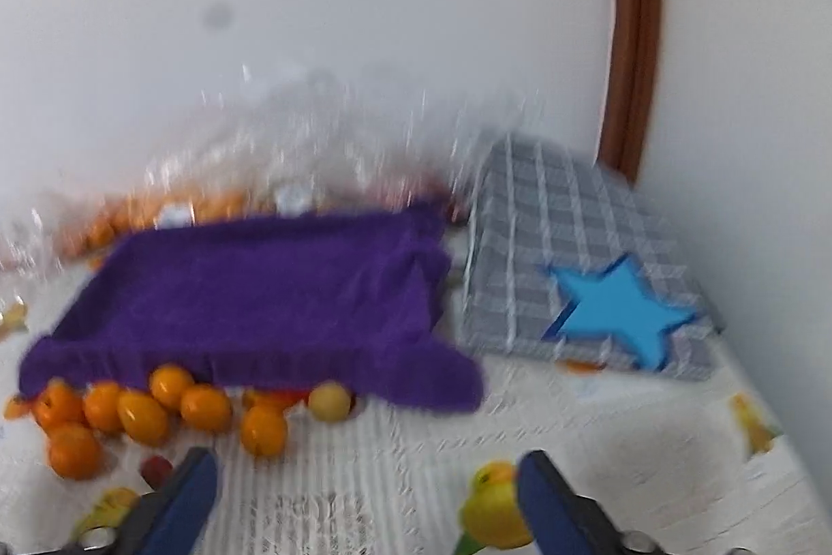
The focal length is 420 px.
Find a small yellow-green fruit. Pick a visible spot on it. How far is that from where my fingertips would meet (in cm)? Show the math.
Where the fingertips would meet: at (368, 455), depth ≈ 12.9 cm
Small yellow-green fruit: at (328, 401), depth ≈ 27.5 cm
Forward = object depth − fingertip depth = 27.5 − 12.9 = 14.6 cm
Right of the fingertips ≈ -2.5 cm
Down from the fingertips ≈ 0.4 cm
Total distance = √(forward² + right² + down²) = √(14.6² + (-2.5)² + 0.4²) = 14.8 cm
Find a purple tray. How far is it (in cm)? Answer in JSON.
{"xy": [257, 299], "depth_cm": 37.3}
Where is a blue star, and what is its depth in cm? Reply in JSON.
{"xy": [618, 305], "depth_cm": 31.9}
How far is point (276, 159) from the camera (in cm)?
48.8
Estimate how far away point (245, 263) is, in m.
0.422
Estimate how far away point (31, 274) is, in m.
0.410
